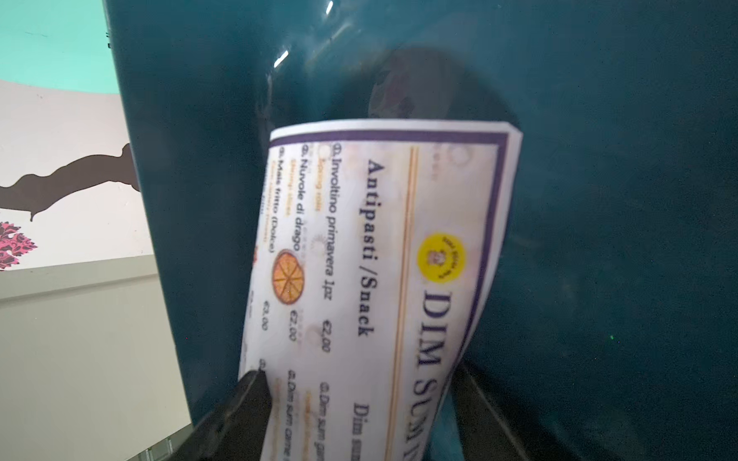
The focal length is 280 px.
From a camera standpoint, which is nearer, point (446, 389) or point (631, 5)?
point (631, 5)

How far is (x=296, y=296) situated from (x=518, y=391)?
67mm

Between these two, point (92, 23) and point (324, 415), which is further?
point (92, 23)

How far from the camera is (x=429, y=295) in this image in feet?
0.243

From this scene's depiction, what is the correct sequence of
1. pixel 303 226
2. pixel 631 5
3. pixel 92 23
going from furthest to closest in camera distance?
pixel 92 23 → pixel 303 226 → pixel 631 5

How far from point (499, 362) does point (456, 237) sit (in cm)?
3.7

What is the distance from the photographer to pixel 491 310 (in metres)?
0.079

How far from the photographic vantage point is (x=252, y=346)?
9.1cm

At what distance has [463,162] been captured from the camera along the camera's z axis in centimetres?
6.8

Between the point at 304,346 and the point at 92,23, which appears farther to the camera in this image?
the point at 92,23

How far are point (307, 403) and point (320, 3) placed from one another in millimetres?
125

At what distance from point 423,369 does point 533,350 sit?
0.029 m

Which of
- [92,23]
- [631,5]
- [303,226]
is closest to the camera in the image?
[631,5]

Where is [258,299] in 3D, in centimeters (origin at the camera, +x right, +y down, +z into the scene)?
(-3.6, 2.0, 9.0)

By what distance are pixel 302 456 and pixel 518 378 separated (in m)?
0.067

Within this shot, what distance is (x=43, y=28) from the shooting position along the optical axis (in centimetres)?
24.2

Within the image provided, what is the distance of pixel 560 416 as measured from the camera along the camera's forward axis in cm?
7.3

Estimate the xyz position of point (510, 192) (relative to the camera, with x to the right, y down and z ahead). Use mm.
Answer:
(34, -9, 69)

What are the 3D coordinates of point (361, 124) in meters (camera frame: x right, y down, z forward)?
(-0.002, -0.026, 0.072)

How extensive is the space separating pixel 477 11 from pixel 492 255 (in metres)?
0.056

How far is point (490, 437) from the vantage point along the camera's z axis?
0.073 metres

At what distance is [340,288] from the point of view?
0.249 ft

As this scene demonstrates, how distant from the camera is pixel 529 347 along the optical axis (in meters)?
0.075
